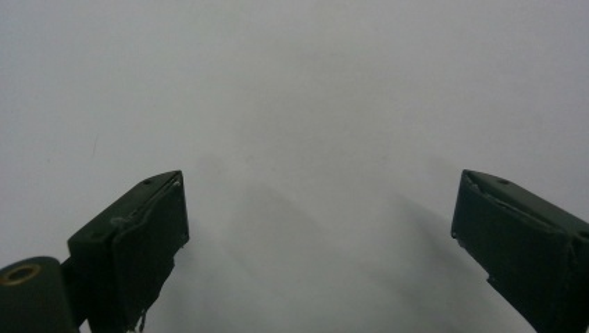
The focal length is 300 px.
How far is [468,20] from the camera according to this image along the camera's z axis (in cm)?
15.0

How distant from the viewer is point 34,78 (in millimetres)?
155

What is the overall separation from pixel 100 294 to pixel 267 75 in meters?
0.112

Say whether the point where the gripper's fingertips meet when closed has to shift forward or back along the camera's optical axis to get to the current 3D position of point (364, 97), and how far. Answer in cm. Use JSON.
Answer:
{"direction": "forward", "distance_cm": 2.4}

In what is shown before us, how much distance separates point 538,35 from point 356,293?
0.149 meters

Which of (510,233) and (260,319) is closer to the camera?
(510,233)

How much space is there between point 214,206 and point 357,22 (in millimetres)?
116

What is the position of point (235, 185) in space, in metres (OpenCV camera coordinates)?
(-0.024, 0.008, 0.124)

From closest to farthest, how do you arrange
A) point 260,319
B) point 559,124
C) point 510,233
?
point 510,233 < point 260,319 < point 559,124

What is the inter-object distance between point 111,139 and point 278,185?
81 mm

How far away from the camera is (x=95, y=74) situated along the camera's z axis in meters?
0.153

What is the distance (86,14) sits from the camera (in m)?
0.172

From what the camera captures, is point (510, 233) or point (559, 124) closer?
point (510, 233)

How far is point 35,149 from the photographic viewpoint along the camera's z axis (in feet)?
0.453

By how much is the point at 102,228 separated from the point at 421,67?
0.140m

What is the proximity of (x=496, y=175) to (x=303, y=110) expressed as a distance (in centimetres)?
8.3

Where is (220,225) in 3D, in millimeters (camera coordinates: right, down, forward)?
(-29, 23, 118)

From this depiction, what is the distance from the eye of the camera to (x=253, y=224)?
117mm

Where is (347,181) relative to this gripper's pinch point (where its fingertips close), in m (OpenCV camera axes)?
(0.013, -0.001, 0.009)

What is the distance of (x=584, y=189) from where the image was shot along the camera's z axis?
0.114 m

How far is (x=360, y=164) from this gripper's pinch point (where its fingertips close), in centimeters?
2.3

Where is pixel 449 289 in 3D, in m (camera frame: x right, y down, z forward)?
(0.054, 0.043, 0.103)

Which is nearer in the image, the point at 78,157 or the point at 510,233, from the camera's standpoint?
the point at 510,233

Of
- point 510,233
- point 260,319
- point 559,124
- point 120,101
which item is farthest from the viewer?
point 120,101

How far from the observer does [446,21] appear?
0.151m

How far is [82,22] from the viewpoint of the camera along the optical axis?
0.169 meters

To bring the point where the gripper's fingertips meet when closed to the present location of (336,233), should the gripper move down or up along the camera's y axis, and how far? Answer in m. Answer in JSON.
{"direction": "down", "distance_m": 0.019}
